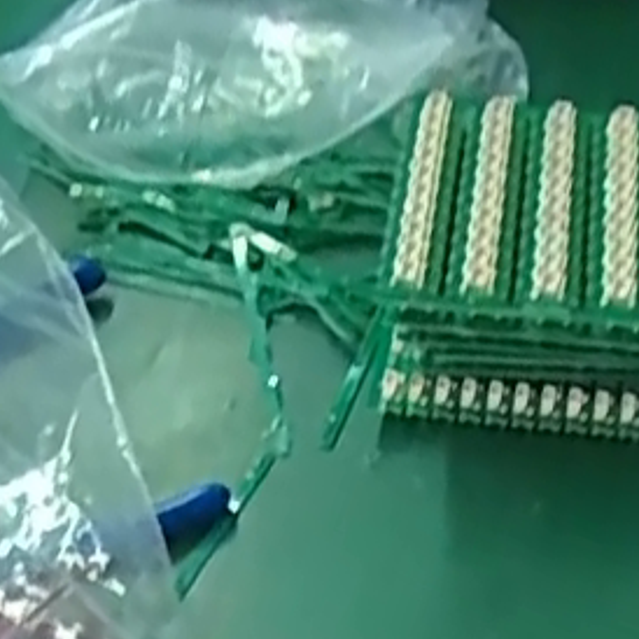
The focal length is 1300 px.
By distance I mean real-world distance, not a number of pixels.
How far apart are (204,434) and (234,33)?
0.16 m

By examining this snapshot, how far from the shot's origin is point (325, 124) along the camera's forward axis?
42.5 centimetres

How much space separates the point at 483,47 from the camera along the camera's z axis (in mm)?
483

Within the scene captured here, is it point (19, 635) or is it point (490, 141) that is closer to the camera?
point (19, 635)

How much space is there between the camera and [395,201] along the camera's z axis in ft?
1.16

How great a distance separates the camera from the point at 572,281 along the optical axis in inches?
13.17

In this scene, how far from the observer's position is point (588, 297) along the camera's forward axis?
0.34 meters

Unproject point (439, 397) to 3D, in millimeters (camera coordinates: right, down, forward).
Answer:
(34, 22, 369)

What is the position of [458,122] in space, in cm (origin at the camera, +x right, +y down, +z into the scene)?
(4.0, -5.7, 38.0)

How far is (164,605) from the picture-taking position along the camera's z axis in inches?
12.59

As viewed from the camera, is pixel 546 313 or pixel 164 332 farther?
pixel 164 332

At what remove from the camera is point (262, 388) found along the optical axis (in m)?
0.39

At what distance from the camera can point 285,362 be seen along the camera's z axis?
0.40 metres

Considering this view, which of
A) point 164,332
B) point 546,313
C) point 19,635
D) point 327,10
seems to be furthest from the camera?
point 327,10

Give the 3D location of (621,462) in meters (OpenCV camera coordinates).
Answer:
(0.086, 0.041, 0.364)

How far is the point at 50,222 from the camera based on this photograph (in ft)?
1.49

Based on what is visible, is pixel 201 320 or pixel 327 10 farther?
pixel 327 10

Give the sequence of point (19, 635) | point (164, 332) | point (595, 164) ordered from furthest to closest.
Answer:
point (164, 332) > point (595, 164) > point (19, 635)

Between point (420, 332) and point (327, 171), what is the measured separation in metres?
0.12

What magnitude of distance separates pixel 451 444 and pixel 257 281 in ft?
0.29

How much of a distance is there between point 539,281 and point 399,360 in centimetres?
5.3

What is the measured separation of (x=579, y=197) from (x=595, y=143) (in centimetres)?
2.5

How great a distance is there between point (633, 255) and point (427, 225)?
0.06 metres
